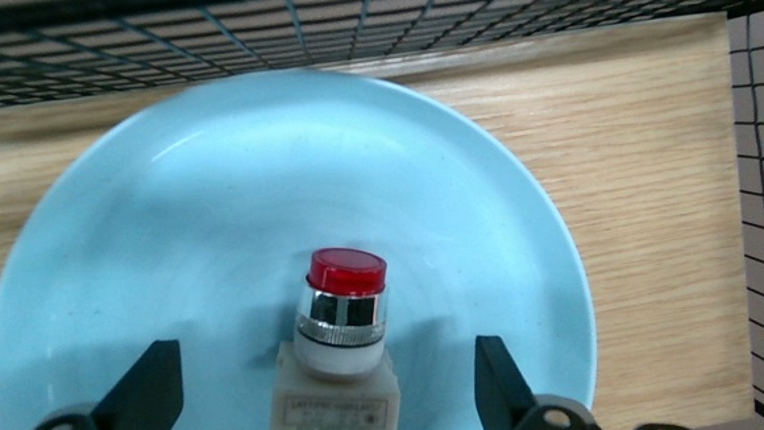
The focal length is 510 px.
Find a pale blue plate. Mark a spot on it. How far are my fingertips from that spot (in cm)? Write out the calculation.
Where the fingertips would meet: at (330, 350), depth ≈ 16.4 cm
Pale blue plate: at (174, 231), depth ≈ 16.5 cm
Forward = object depth − fingertip depth = 16.5 − 16.4 = 0.1 cm
Right of the fingertips ≈ -5.1 cm
Down from the fingertips ≈ -3.8 cm
Total distance = √(forward² + right² + down²) = √(0.1² + (-5.1)² + (-3.8)²) = 6.4 cm
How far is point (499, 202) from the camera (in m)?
0.17
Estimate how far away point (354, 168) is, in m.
0.17
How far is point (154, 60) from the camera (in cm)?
12.1
